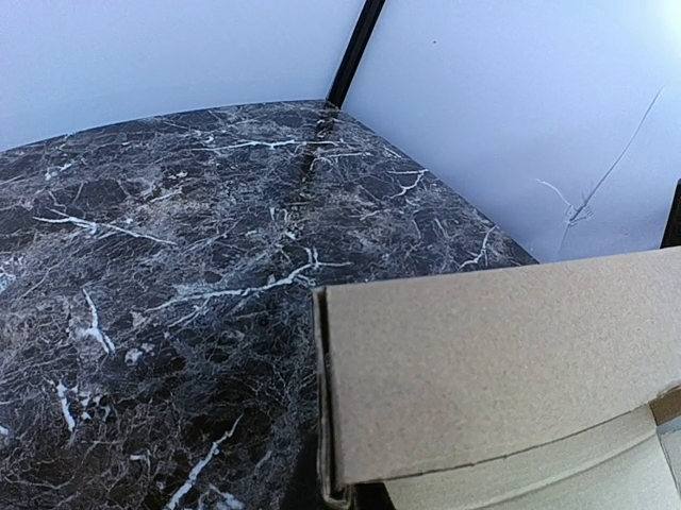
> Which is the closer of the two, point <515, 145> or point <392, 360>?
point <392, 360>
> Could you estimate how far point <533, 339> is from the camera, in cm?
Approximately 7.5 centimetres.
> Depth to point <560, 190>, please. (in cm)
That's 59.9 centimetres.
